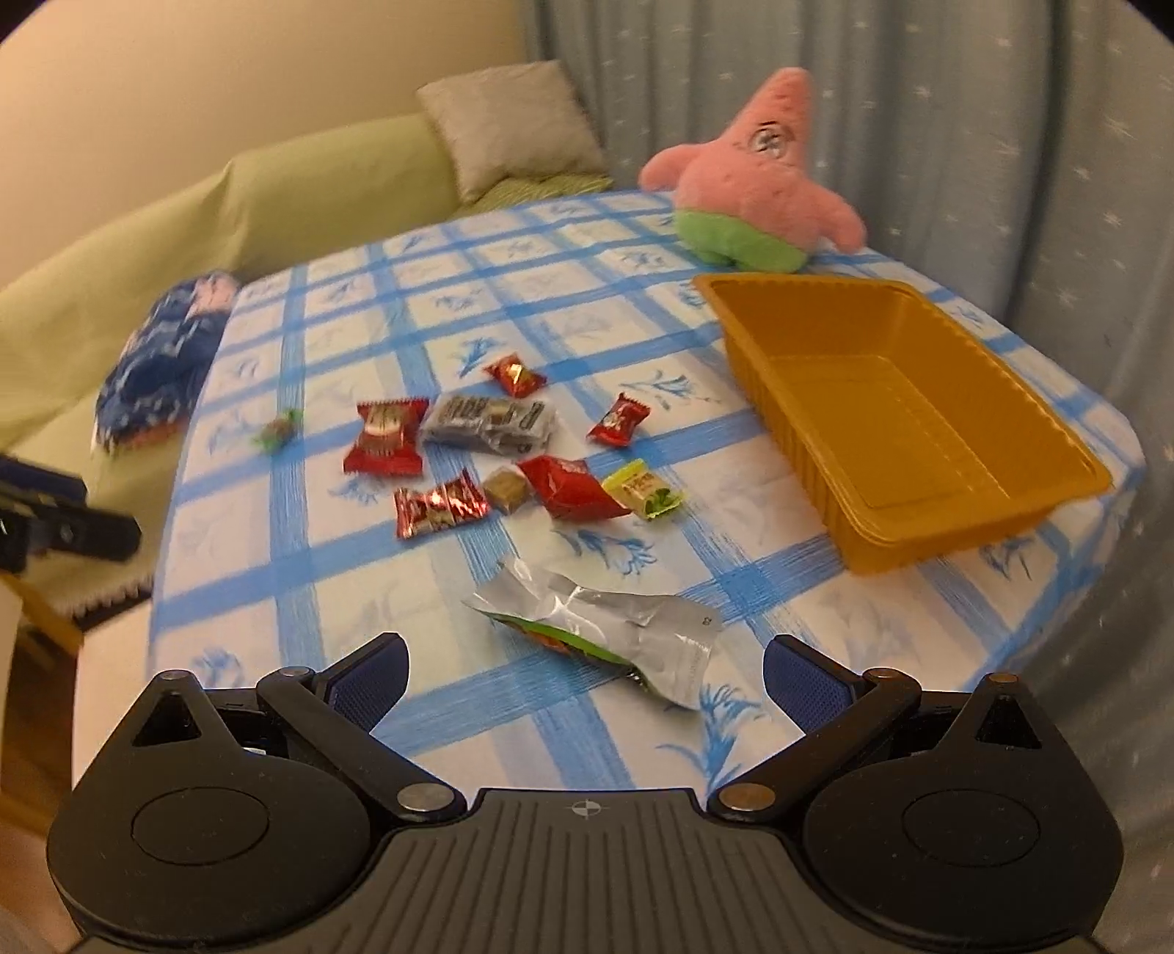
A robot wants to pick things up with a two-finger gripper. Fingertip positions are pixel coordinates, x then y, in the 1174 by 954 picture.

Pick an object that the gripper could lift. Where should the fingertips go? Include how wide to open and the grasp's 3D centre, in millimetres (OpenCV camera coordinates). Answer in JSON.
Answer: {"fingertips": [[258, 452], [309, 414]], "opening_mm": 53, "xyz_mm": [-234, -58, 378]}

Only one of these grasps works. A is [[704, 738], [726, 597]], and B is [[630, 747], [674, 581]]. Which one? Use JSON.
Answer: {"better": "B", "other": "slips"}

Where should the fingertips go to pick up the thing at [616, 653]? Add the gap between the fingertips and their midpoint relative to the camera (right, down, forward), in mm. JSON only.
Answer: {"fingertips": [[539, 696], [590, 567]], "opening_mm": 76, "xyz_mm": [-8, 56, 255]}

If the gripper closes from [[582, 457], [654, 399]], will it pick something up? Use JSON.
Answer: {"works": true}

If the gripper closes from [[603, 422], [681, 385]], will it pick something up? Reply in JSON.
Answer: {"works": false, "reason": "finger_hits_object"}

